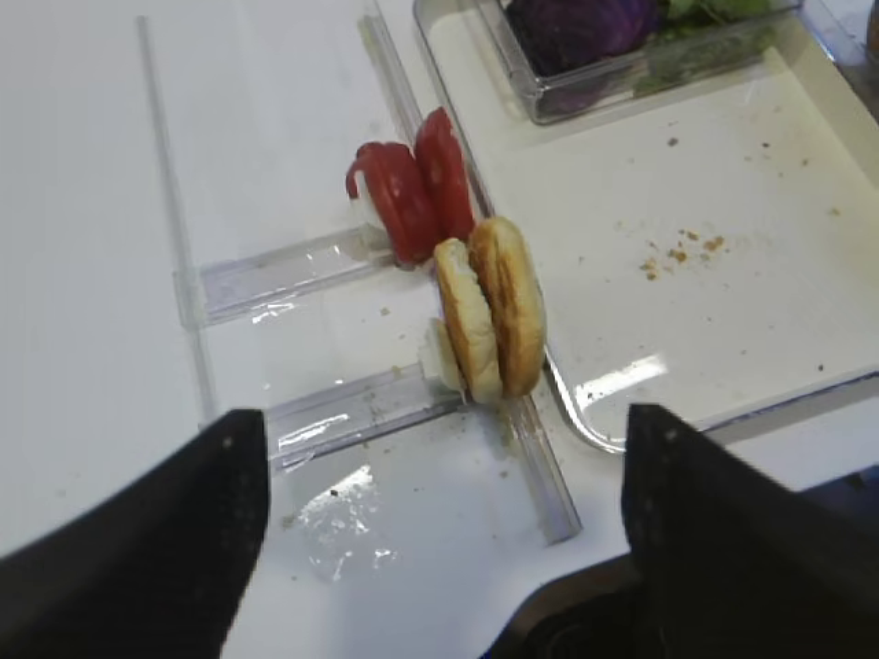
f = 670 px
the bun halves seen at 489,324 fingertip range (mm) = 195
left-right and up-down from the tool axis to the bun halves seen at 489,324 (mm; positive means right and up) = 24, -56
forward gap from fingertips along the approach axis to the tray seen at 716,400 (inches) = 9.0
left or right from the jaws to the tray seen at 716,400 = right
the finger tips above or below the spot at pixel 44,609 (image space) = above
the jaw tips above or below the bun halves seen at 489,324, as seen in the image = below
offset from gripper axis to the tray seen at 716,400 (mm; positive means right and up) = 156, -122
